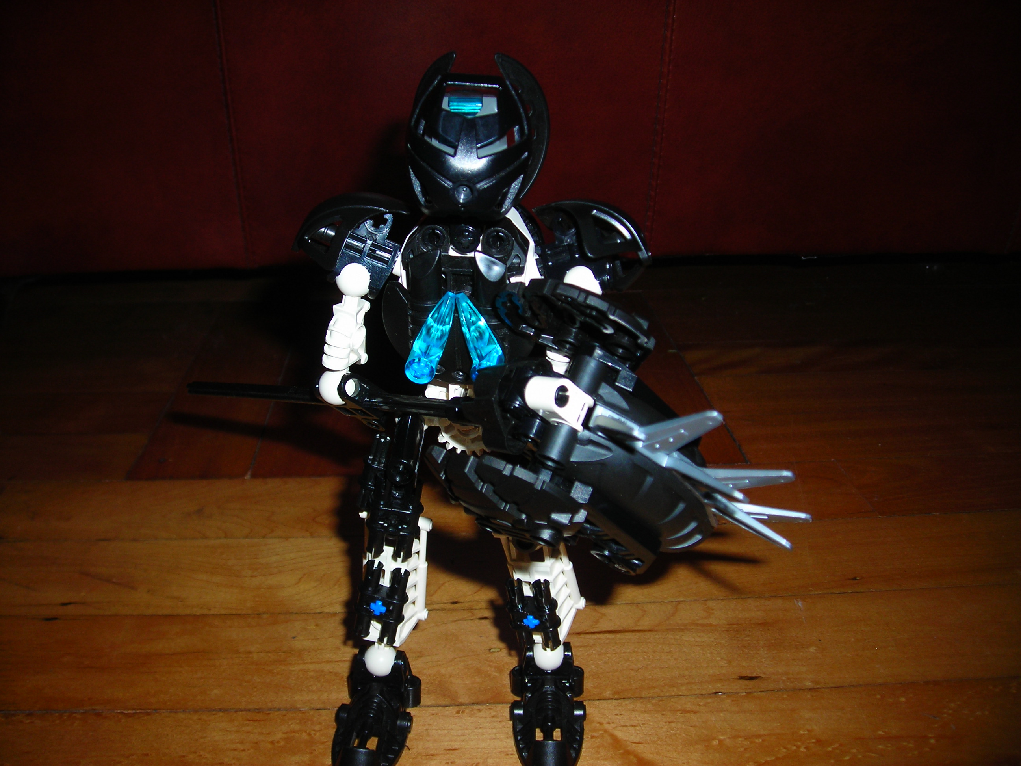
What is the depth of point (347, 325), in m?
0.329
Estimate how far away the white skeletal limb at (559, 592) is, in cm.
34.8
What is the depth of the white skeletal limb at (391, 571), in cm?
34.8
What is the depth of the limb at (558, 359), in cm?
34.1
